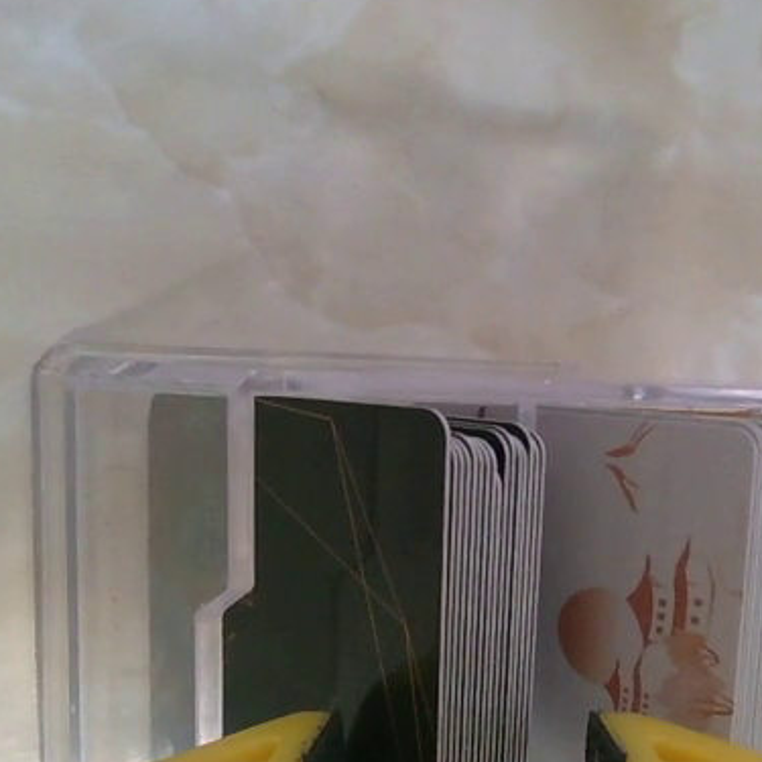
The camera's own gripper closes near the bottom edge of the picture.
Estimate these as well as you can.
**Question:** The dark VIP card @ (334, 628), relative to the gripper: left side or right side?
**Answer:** left

